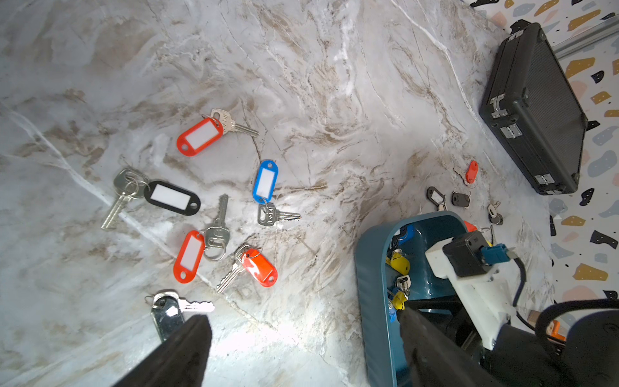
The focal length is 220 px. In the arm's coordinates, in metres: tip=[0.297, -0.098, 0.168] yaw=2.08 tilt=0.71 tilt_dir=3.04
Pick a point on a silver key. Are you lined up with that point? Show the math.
Silver key: pixel (269, 215)
Where the gripper would land if lowered straight down: (243, 265)
Gap right in the image ≈ 0.028 m
Gap up in the image ≈ 0.050 m
Image right, in the arm's axes = (cos(yaw), sin(yaw)) = (cos(2.08), sin(2.08)) = (-0.487, 0.873)
Image up, in the arm's axes = (-sin(yaw), cos(yaw)) = (-0.873, -0.487)
Move = gap right · image right + gap up · image up = 0.028 · (-0.487, 0.873) + 0.050 · (-0.873, -0.487) = (-0.057, 0.000) m
Goal = tip + move = (0.297, -0.098) + (-0.057, 0.000) = (0.240, -0.098) m
Distance to move = √((-0.057)² + 0.000²) = 0.057 m
Lined up (within 0.02 m)? 0.057 ≥ 0.02, so no
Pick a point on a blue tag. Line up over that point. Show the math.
Blue tag: pixel (267, 172)
Where the gripper would land if lowered straight down: (243, 265)
Gap right in the image ≈ 0.024 m
Gap up in the image ≈ 0.095 m
Image right, in the arm's axes = (cos(yaw), sin(yaw)) = (cos(2.08), sin(2.08)) = (-0.487, 0.873)
Image up, in the arm's axes = (-sin(yaw), cos(yaw)) = (-0.873, -0.487)
Move = gap right · image right + gap up · image up = 0.024 · (-0.487, 0.873) + 0.095 · (-0.873, -0.487) = (-0.095, -0.025) m
Goal = tip + move = (0.297, -0.098) + (-0.095, -0.025) = (0.202, -0.123) m
Distance to move = √((-0.095)² + (-0.025)²) = 0.098 m
Lined up to begin with (within 0.02 m)? 0.098 ≥ 0.02, so no
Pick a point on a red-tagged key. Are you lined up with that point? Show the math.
Red-tagged key: pixel (205, 133)
Where the gripper would land if lowered straight down: (243, 265)
Gap right in the image ≈ -0.043 m
Gap up in the image ≈ 0.127 m
Image right, in the arm's axes = (cos(yaw), sin(yaw)) = (cos(2.08), sin(2.08)) = (-0.487, 0.873)
Image up, in the arm's axes = (-sin(yaw), cos(yaw)) = (-0.873, -0.487)
Move = gap right · image right + gap up · image up = -0.043 · (-0.487, 0.873) + 0.127 · (-0.873, -0.487) = (-0.090, -0.099) m
Goal = tip + move = (0.297, -0.098) + (-0.090, -0.099) = (0.207, -0.197) m
Distance to move = √((-0.090)² + (-0.099)²) = 0.134 m
Lined up (within 0.02 m)? 0.134 ≥ 0.02, so no
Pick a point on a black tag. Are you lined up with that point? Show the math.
Black tag: pixel (166, 199)
Where the gripper would land if lowered straight down: (243, 265)
Gap right in the image ≈ -0.073 m
Gap up in the image ≈ 0.062 m
Image right, in the arm's axes = (cos(yaw), sin(yaw)) = (cos(2.08), sin(2.08)) = (-0.487, 0.873)
Image up, in the arm's axes = (-sin(yaw), cos(yaw)) = (-0.873, -0.487)
Move = gap right · image right + gap up · image up = -0.073 · (-0.487, 0.873) + 0.062 · (-0.873, -0.487) = (-0.019, -0.094) m
Goal = tip + move = (0.297, -0.098) + (-0.019, -0.094) = (0.278, -0.192) m
Distance to move = √((-0.019)² + (-0.094)²) = 0.096 m
Lined up (within 0.02 m)? 0.096 ≥ 0.02, so no
